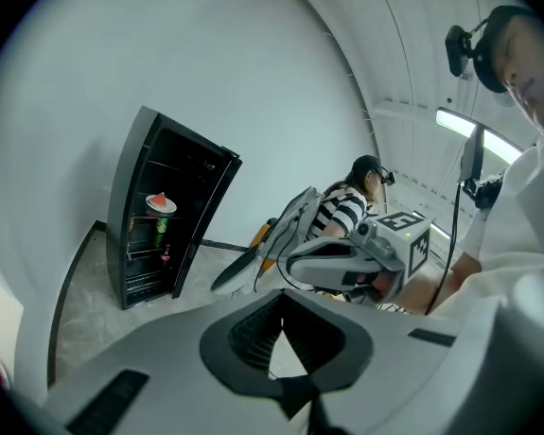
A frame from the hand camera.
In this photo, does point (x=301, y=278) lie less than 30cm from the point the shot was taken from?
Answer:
yes
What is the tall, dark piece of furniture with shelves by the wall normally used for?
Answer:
Storing or displaying things
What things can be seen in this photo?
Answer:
There is a dark cabinet with a few items on its shelves, two people wearing headgear, a hand-held gripper with black-and-white markers, and a ceiling light.
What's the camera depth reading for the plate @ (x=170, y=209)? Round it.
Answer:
~65cm
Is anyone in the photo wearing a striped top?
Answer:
Yes, a person in the background is wearing a black-and-white striped top.
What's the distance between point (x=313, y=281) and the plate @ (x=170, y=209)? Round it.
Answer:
~77cm
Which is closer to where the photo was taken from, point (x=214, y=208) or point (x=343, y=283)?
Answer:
point (x=343, y=283)
